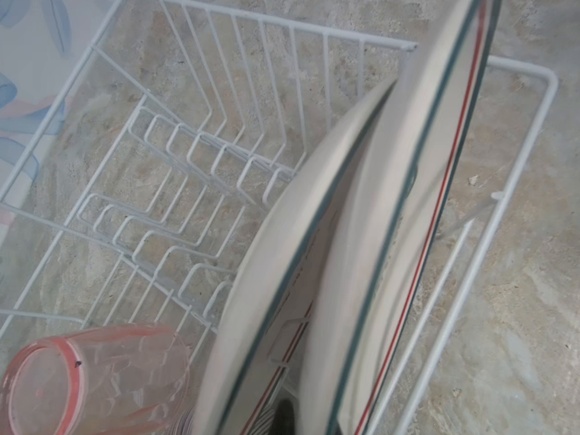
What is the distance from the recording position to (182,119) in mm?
381

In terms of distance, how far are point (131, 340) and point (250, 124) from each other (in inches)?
8.83

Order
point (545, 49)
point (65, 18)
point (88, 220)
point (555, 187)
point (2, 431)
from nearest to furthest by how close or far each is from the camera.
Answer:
point (2, 431), point (555, 187), point (545, 49), point (88, 220), point (65, 18)

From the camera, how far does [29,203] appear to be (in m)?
0.431

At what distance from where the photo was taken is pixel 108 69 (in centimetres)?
46.1

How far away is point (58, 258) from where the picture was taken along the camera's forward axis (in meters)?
0.381

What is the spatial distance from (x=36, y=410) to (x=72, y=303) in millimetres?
192

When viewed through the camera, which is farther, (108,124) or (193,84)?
(108,124)

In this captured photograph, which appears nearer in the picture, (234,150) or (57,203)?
(234,150)

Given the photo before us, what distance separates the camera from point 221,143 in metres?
0.346

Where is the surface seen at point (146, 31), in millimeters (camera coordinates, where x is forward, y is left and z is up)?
(456, 198, 241)

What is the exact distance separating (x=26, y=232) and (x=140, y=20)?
314 mm

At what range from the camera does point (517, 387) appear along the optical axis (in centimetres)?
19.6

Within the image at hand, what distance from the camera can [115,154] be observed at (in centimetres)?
40.3

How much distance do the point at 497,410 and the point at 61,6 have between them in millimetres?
663

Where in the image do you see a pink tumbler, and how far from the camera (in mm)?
(94, 386), 188 mm

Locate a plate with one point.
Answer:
[366, 252]

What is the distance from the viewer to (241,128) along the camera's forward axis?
34.0cm

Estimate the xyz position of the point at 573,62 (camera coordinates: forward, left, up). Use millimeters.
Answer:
(249, -232, 118)
